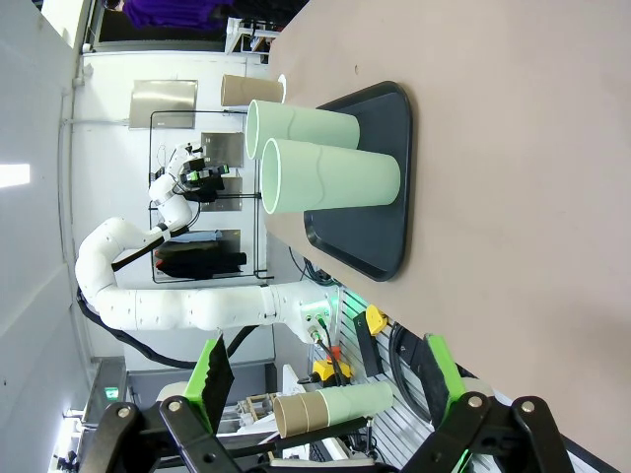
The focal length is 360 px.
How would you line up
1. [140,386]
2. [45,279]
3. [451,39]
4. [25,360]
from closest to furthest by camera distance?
[451,39] → [25,360] → [45,279] → [140,386]

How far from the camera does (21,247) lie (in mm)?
2317

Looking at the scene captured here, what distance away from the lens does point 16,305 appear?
2159 mm

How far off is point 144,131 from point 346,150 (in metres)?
4.019

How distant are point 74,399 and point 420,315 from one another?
4.330m

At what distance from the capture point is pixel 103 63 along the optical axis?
10.938 ft

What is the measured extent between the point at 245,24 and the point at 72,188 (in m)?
2.675

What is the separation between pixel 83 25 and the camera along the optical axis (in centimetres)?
307.1

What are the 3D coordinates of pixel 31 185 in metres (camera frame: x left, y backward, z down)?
(2.653, -2.485, -0.545)

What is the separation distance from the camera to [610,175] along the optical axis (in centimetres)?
18.8

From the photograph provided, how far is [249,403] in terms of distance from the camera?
10.808 ft

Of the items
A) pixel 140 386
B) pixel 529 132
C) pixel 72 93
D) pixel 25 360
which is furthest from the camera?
pixel 140 386

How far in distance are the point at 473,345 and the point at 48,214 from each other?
3.925 m

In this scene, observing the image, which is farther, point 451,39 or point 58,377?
point 58,377

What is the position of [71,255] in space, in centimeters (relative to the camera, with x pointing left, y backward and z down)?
(283.8, -339.5, 12.0)

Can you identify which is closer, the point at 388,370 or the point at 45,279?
the point at 388,370

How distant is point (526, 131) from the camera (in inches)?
10.07

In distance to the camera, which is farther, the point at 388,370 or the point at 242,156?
the point at 242,156

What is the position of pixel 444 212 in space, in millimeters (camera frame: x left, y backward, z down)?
(-133, -366, -35)

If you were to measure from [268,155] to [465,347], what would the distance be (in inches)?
12.27

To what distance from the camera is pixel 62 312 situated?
10.079ft

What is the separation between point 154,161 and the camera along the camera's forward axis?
12.189ft

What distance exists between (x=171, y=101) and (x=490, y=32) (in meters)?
4.172
